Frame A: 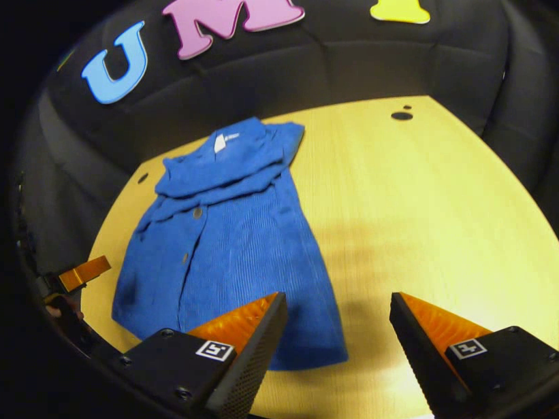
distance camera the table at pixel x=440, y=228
22.1 cm.

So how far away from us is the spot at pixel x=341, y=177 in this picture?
34.8 cm.

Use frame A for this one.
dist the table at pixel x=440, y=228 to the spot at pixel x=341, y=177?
18.5 cm.

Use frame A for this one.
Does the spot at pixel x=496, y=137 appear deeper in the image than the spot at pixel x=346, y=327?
Yes.

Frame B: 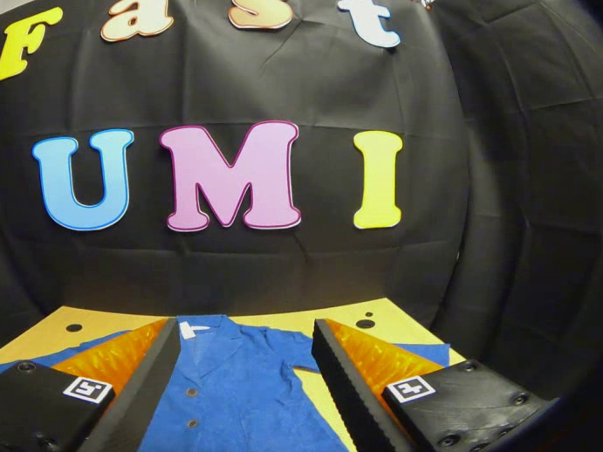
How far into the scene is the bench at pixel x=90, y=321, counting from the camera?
62.7 cm.

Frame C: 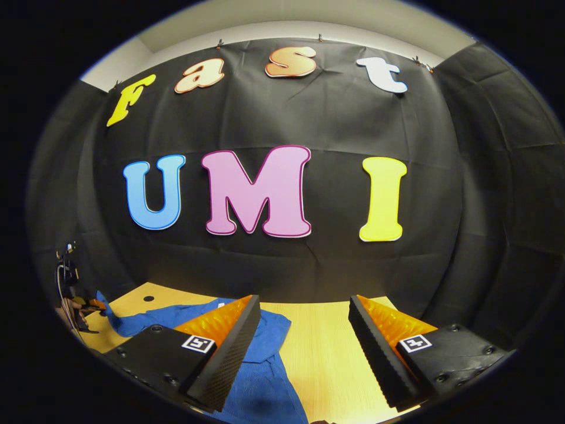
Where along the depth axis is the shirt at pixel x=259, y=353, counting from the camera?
35.9 cm.

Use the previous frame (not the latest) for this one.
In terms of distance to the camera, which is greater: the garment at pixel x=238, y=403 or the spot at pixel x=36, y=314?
The spot at pixel x=36, y=314.

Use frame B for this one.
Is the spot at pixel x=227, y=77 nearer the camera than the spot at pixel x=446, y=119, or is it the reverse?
The spot at pixel x=227, y=77.

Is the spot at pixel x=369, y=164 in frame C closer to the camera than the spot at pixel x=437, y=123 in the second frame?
Yes.

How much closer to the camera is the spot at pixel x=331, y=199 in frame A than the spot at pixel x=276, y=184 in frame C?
25.1 cm.

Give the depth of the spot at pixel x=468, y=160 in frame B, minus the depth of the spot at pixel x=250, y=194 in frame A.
52.6 cm.

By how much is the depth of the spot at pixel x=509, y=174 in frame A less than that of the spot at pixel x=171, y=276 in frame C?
45.5 cm.

